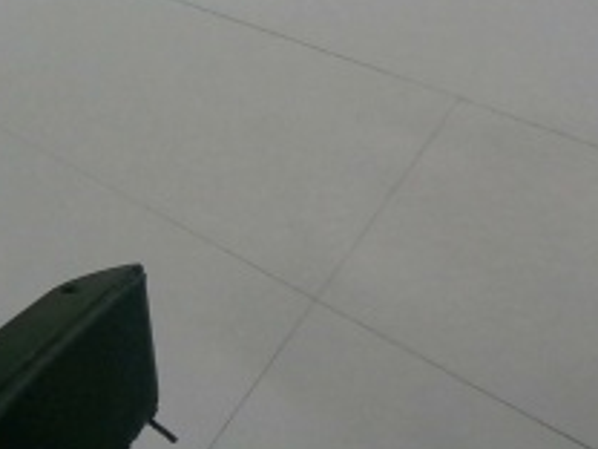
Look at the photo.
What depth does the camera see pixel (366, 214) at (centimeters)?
21.3 cm
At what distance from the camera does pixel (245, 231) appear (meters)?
0.223 m
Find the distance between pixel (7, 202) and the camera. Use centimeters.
26.1 cm
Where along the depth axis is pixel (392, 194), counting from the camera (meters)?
0.215 m
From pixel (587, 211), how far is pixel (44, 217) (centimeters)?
19.7 cm
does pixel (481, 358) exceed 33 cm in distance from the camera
Nope
